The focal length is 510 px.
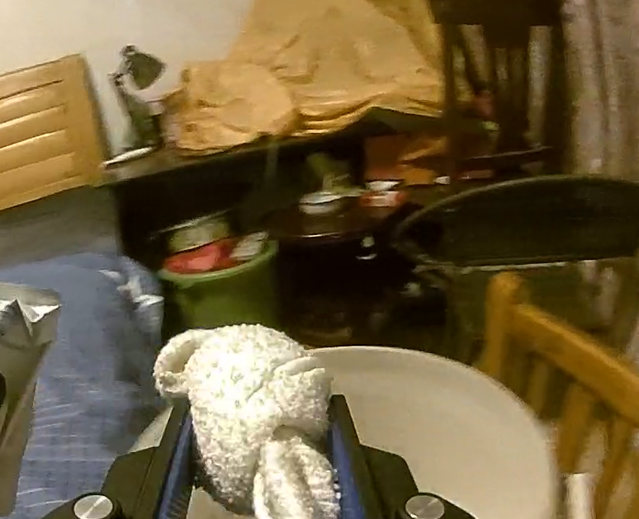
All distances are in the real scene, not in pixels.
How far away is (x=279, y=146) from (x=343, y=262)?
14.18 inches

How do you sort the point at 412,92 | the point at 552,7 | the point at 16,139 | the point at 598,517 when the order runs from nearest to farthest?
the point at 598,517 → the point at 552,7 → the point at 412,92 → the point at 16,139

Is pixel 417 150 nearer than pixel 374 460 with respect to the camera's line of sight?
No

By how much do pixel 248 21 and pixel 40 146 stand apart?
967 mm

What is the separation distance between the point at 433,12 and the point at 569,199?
21.04 inches

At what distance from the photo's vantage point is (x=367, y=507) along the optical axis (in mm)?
79

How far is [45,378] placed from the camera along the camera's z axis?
1.441 feet

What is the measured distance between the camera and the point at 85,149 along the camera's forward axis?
1777 millimetres

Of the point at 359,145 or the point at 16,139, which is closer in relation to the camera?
the point at 359,145

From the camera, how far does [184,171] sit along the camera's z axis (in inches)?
53.80

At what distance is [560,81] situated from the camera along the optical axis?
3.675ft

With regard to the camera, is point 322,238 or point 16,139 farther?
point 16,139

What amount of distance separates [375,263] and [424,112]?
16.52 inches

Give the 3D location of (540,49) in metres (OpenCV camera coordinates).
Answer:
(0.564, -0.523, 1.110)

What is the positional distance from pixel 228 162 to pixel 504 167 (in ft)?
2.423

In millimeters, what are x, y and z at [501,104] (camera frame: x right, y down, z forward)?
(439, -368, 1116)

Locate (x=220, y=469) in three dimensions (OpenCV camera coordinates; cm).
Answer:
(-2.0, 4.5, 10.1)

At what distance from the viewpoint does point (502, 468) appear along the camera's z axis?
27.7 centimetres

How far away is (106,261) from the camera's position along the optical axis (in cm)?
89.8

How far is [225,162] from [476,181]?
0.674m

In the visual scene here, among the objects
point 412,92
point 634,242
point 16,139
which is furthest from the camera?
point 16,139

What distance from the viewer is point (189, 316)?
4.599ft

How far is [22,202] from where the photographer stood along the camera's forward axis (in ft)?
5.601
